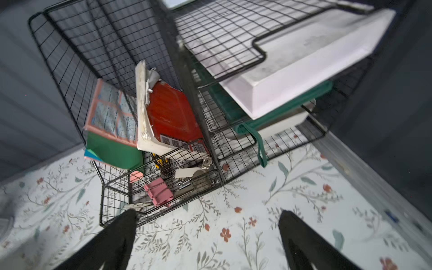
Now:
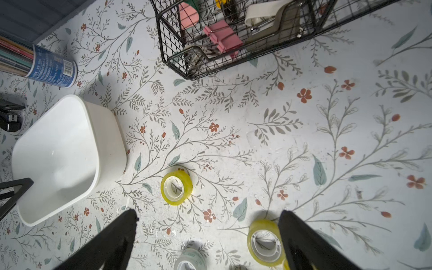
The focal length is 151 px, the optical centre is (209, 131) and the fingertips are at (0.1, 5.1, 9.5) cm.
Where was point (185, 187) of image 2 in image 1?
out of view
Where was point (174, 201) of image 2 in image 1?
out of view
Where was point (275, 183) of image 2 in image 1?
out of view
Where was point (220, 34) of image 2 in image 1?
[155, 191]
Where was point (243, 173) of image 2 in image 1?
out of view
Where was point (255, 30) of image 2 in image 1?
[181, 185]
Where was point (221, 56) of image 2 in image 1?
[157, 207]
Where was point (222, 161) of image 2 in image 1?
out of view
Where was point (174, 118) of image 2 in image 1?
out of view
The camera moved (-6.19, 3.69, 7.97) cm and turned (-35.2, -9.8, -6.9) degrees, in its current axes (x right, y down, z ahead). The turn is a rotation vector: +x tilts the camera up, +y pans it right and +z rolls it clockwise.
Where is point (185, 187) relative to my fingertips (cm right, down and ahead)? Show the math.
In image 1: out of view, so can't triangulate
Estimated depth ≈ 23.1 cm
Right of the camera ≈ -3.7 cm
Down from the camera ≈ 8.0 cm
Offset = (right, down, depth) − fingertips = (-3.7, 8.0, 23.1) − (0.1, 5.1, 9.5) = (-3.8, 2.9, 13.6) cm
Would the fingertips close on that exact spot? no
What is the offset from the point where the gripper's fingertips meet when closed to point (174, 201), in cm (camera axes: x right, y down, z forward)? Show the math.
In image 1: out of view, so can't triangulate
Estimated depth ≈ 23.5 cm
Right of the camera ≈ -5.5 cm
Down from the camera ≈ 10.1 cm
Offset = (right, down, depth) − fingertips = (-5.5, 10.1, 23.5) − (0.1, 5.1, 9.5) = (-5.6, 5.0, 14.0) cm
Would the fingertips close on that exact spot? no
